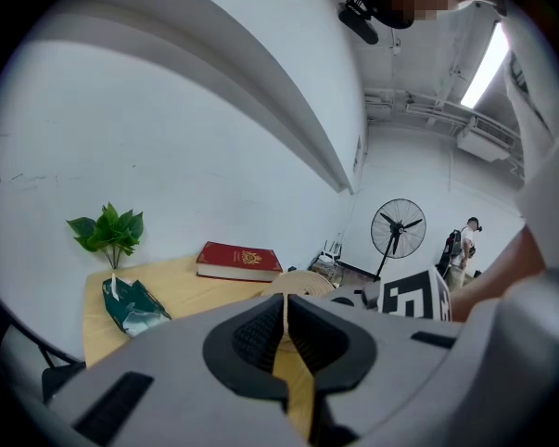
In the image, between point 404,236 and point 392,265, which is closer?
point 404,236

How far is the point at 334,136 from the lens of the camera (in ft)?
2.94

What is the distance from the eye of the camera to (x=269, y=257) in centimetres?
54.4

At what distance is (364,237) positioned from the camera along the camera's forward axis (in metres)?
2.49

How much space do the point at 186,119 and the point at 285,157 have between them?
570 mm

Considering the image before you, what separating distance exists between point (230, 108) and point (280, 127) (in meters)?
0.32

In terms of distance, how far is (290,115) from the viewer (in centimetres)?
66.6

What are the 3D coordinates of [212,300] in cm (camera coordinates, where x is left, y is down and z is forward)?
(17.3, 19.8, 31.4)

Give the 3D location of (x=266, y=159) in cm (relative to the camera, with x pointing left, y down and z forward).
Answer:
(6.7, -32.4, 67.6)

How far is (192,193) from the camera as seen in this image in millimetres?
439

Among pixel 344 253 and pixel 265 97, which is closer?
pixel 265 97

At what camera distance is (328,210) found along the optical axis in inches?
73.19

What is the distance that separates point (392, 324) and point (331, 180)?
1.79m

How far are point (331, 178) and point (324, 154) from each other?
559mm

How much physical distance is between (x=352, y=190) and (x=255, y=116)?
7.324 feet

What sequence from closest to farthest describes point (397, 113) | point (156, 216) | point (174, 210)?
1. point (156, 216)
2. point (174, 210)
3. point (397, 113)

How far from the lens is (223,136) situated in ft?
1.51

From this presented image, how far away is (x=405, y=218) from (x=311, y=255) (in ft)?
4.53

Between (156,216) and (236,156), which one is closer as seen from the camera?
(156,216)

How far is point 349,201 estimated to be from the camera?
2.60 m

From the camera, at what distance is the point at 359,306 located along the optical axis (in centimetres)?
15.7

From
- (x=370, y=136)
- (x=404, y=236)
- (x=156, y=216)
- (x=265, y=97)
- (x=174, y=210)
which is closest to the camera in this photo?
(x=156, y=216)

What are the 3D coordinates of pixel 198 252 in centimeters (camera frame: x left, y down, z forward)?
(32.3, 11.6, 51.3)
